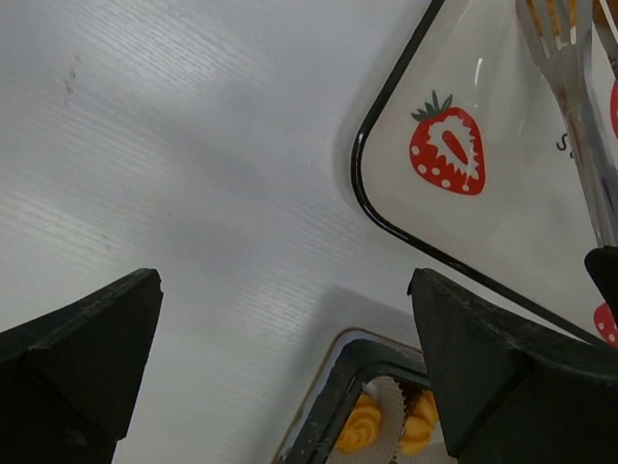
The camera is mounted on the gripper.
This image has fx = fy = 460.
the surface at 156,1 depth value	22.7cm
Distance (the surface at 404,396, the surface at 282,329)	8.6cm
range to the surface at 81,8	22.1cm
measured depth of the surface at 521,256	30.7cm
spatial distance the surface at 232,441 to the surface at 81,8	26.8cm
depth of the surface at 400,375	26.0cm
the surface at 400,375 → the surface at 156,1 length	23.6cm
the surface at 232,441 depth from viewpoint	30.3cm
